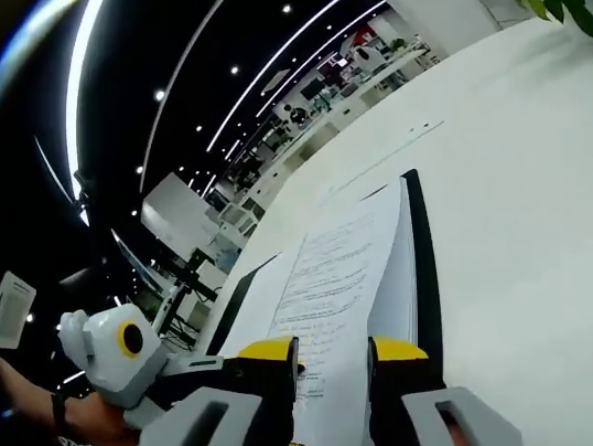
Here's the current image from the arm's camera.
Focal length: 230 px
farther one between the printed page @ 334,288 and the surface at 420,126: The surface at 420,126.
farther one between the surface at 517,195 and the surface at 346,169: The surface at 346,169.
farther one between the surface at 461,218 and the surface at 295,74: The surface at 295,74.
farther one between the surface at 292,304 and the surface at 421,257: The surface at 292,304.
